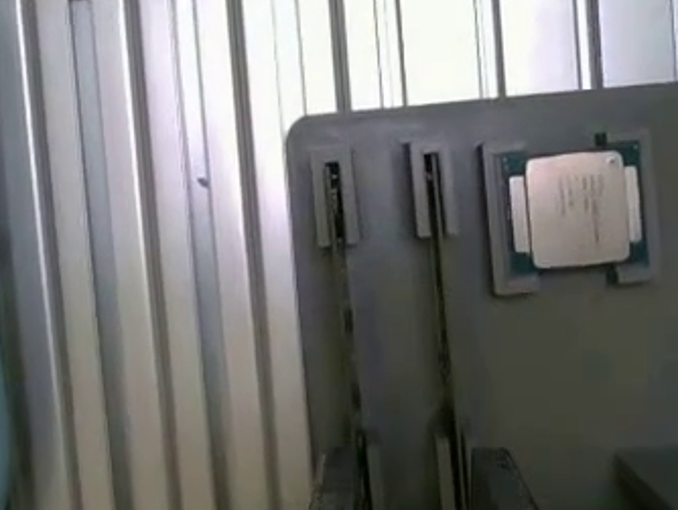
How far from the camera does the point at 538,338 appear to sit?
0.315 meters

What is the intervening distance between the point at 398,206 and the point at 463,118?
42 millimetres

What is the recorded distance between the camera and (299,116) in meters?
0.317

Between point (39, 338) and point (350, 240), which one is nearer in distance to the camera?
point (350, 240)

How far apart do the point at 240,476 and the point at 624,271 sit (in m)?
0.173

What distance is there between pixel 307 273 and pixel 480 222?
70mm

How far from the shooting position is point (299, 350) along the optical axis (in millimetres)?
323

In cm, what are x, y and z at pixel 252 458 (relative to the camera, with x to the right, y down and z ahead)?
(-3.5, 8.2, 32.8)

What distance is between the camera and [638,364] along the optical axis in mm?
317

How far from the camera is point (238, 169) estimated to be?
319 mm

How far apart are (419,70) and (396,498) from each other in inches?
6.68

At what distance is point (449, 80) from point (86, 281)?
166 millimetres

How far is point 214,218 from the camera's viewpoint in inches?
12.62

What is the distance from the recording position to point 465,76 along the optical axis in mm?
315

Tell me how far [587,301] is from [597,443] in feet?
0.188

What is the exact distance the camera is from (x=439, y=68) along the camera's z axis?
31.5 cm

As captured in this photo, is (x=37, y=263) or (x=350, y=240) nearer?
(x=350, y=240)

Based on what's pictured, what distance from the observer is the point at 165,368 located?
32.5 centimetres

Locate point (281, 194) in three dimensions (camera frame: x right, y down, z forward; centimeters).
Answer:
(-2.3, -2.4, 31.8)

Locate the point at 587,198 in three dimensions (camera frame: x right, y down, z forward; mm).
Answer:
(93, -21, 298)
